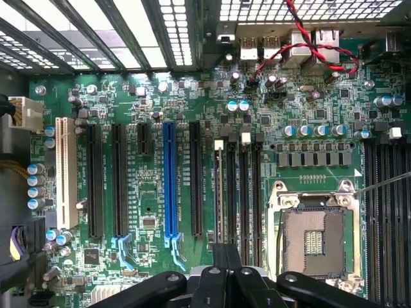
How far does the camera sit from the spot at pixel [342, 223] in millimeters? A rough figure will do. about 206 mm
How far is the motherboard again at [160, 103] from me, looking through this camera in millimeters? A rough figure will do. about 208 mm
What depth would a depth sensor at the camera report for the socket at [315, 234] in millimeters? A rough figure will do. about 208 mm
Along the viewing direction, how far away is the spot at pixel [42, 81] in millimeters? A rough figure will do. about 206 mm
